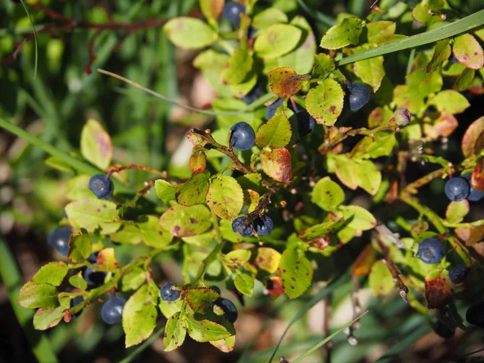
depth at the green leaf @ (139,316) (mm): 190
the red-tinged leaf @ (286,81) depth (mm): 178
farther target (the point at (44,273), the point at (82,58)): point at (82,58)
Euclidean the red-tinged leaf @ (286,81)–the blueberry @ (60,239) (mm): 89
